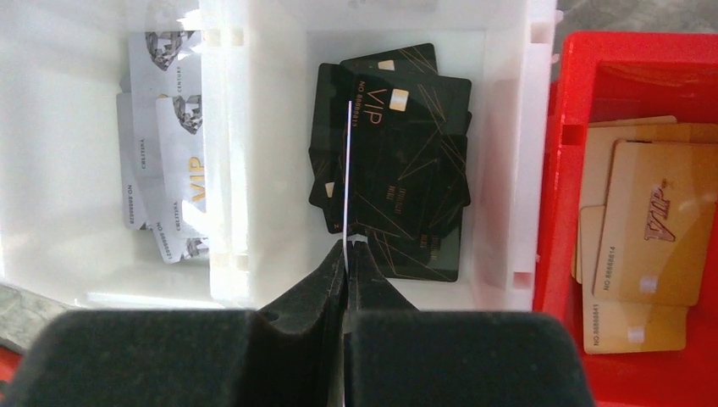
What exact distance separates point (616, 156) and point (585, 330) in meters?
0.098

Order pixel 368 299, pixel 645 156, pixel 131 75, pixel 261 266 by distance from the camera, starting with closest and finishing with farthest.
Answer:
pixel 368 299 < pixel 261 266 < pixel 645 156 < pixel 131 75

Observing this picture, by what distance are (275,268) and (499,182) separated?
11.0 centimetres

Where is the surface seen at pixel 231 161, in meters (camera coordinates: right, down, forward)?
(-0.053, -0.016, 0.146)

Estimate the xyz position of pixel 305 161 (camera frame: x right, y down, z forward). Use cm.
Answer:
(-3.5, -2.4, 21.5)

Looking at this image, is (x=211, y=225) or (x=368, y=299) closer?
(x=368, y=299)

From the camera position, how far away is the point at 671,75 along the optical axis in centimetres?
14.6

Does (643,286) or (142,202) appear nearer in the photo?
(643,286)

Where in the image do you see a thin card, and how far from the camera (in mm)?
[347, 170], 210 mm

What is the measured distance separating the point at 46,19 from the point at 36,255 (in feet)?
0.383

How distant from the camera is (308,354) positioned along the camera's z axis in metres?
0.048

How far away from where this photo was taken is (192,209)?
0.226m

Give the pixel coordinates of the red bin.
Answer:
[644, 69]

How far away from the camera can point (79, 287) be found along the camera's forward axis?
0.205 m

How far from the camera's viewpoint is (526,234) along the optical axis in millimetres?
137

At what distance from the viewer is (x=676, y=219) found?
193mm

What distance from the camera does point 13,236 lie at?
172 mm

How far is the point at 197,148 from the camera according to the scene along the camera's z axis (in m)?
0.220

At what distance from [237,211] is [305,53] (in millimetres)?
107
